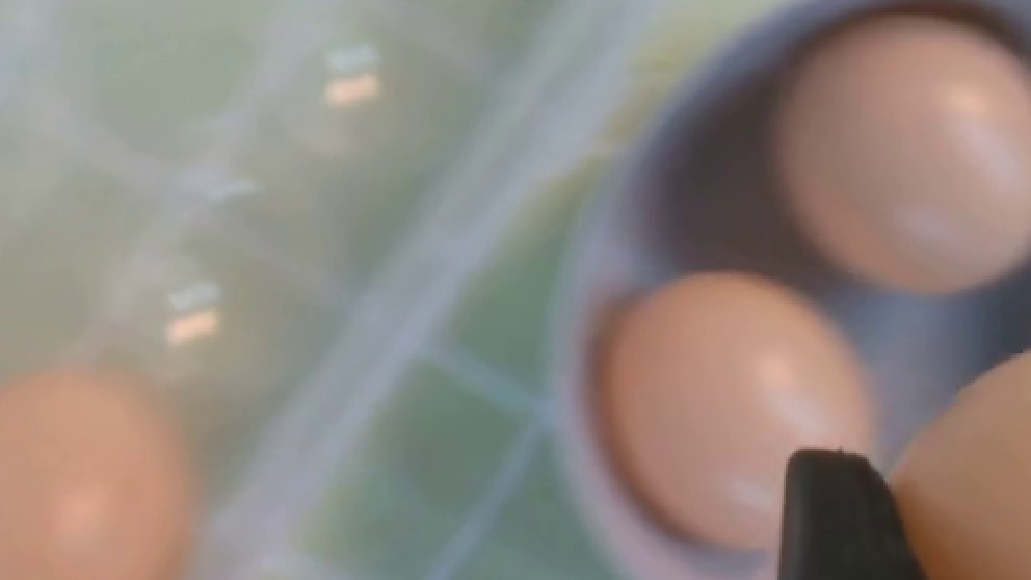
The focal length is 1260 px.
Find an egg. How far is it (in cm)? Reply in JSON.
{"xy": [921, 140], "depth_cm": 20.3}
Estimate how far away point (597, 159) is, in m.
0.24
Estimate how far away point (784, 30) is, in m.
0.21
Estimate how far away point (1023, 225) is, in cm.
20.9
